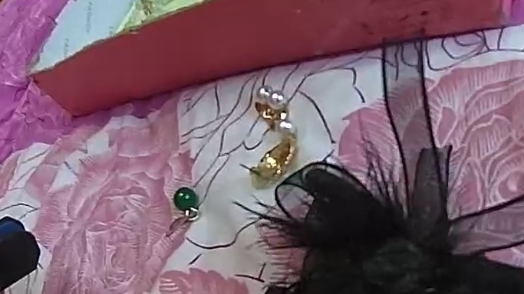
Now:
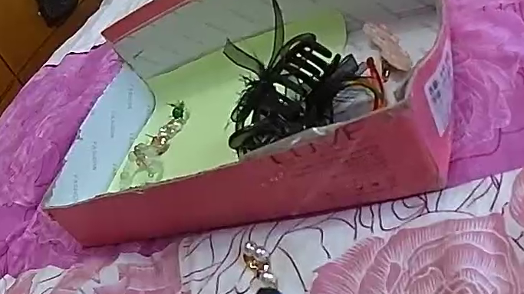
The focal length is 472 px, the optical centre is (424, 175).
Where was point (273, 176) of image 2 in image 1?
[297, 3]
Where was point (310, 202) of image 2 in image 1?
[340, 37]
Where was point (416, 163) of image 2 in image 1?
out of view
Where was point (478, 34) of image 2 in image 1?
out of view
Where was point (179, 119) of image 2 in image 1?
out of view
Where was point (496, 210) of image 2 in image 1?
out of view
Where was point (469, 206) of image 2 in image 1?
out of view
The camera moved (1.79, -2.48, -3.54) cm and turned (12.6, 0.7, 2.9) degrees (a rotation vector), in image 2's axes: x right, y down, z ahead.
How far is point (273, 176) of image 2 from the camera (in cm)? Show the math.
In image 1: (297, 3)
Lens distortion: too large to triangulate
Estimated depth ≈ 19.9 cm
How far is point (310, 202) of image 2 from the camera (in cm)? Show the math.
In image 1: (340, 37)
Lens distortion: too large to triangulate
Estimated depth ≈ 21.5 cm
